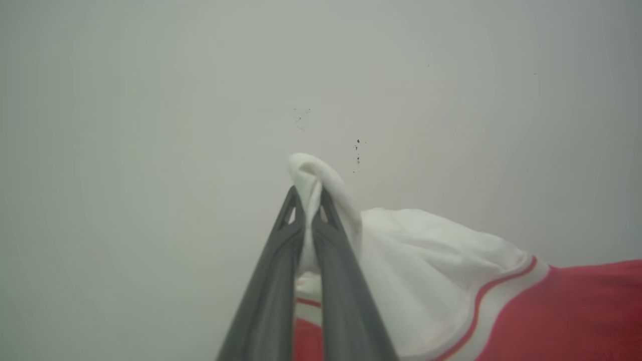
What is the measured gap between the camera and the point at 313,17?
364 millimetres

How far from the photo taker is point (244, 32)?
36.9 cm

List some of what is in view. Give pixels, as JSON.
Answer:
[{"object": "pale grey-white painted wall", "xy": [150, 101]}]

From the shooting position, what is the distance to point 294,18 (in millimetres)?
360
